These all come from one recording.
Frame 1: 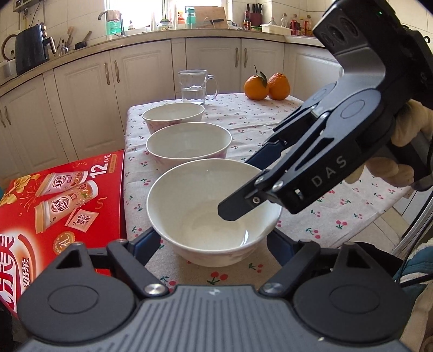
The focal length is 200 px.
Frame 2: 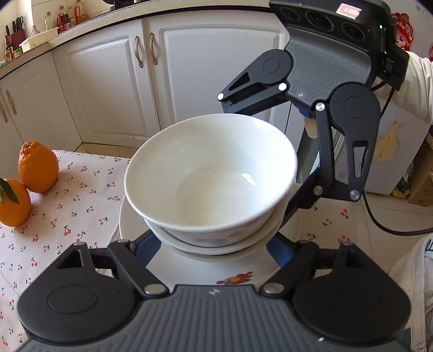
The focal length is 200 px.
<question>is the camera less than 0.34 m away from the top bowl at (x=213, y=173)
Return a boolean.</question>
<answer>true</answer>
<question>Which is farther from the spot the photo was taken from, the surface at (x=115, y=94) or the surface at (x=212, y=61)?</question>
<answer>the surface at (x=115, y=94)</answer>
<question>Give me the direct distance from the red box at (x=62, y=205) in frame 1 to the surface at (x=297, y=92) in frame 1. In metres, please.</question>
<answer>~1.482 m</answer>
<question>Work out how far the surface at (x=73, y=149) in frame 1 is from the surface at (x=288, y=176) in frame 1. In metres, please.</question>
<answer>~1.413 m</answer>
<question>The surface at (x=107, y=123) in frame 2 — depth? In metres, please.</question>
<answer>~0.966 m</answer>
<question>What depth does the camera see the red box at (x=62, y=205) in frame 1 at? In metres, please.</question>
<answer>~0.259 m</answer>
